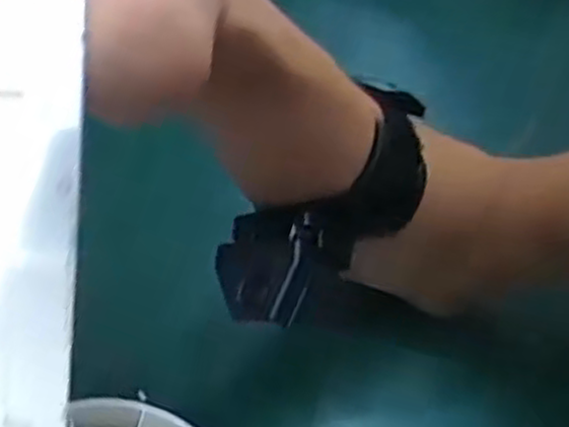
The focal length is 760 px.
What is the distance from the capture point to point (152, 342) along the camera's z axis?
37.4cm

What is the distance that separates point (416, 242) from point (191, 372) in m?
0.128

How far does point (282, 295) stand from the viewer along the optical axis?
271 mm

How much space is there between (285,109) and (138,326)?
0.181 meters

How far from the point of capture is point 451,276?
1.183 ft

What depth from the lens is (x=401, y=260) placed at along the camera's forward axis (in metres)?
0.351

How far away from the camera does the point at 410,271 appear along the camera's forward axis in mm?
357

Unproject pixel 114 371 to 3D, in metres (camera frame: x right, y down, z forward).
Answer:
(-0.085, 0.078, 0.370)

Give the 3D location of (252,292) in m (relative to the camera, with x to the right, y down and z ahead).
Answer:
(-0.013, 0.027, 0.271)

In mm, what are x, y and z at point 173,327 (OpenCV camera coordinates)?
(-56, 56, 377)

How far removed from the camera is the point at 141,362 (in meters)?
0.374

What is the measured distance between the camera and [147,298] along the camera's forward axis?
0.369 metres

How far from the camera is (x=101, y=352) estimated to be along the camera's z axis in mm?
368

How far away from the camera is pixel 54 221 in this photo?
96mm
